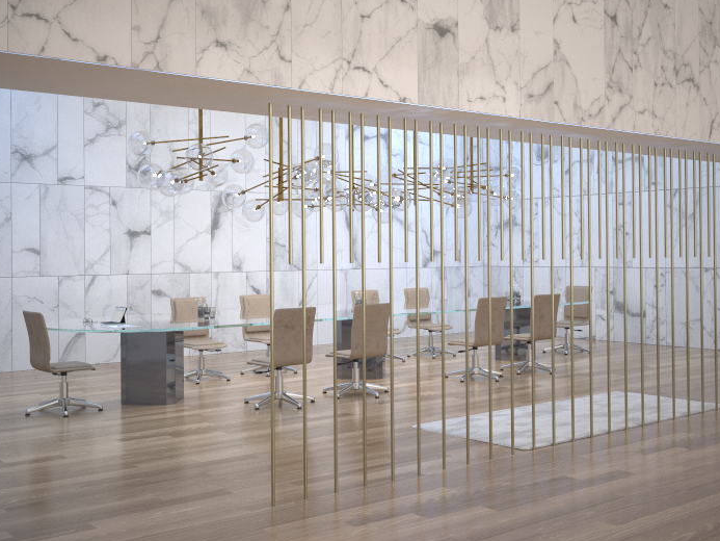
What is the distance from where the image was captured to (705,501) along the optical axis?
5637 millimetres

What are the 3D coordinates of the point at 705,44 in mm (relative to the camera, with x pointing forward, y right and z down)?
(8156, 3091, -2019)

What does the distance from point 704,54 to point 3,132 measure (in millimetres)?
8756

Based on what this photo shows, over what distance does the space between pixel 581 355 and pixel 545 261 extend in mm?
3422

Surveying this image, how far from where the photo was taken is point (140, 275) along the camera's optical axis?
44.0 feet

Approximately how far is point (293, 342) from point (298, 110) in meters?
3.49

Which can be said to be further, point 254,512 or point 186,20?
point 254,512

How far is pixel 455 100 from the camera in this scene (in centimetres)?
621

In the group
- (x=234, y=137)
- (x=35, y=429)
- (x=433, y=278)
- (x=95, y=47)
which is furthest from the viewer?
(x=433, y=278)

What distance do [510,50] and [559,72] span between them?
0.55 meters

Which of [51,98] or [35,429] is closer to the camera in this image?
[35,429]

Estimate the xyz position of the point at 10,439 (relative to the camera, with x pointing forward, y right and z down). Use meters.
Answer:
(7.76, -2.91, 1.41)

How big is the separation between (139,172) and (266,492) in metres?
4.70

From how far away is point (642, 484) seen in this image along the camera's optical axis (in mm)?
6074

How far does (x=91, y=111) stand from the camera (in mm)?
12913

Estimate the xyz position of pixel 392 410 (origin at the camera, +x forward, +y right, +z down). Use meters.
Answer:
(6.23, 0.22, 0.94)

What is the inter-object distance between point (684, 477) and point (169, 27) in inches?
173

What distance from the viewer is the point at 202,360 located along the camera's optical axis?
11.3m

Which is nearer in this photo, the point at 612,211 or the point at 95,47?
the point at 95,47

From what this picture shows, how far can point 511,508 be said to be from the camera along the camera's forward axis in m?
5.55

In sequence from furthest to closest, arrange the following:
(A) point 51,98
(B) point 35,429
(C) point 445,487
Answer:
1. (A) point 51,98
2. (B) point 35,429
3. (C) point 445,487

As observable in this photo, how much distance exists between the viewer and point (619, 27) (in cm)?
736

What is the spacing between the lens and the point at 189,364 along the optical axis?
506 inches
